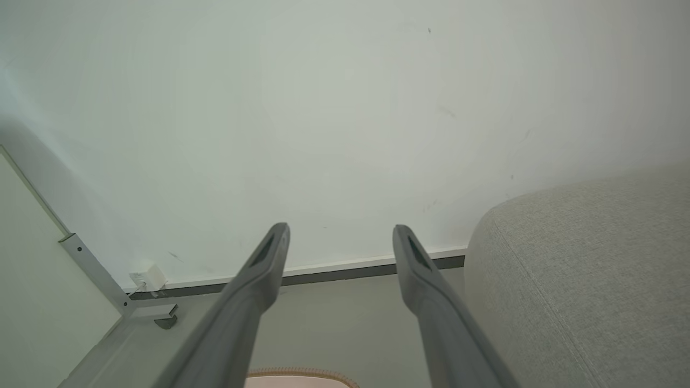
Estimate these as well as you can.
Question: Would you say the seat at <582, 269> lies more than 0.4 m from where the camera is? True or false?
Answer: false

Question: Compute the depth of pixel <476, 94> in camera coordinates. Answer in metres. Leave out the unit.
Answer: 0.535

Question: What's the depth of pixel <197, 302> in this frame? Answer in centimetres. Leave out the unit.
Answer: 92.0

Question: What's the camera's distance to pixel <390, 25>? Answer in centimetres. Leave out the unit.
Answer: 49.4

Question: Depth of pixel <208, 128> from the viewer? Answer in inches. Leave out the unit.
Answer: 25.3

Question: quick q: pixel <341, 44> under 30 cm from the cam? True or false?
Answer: false

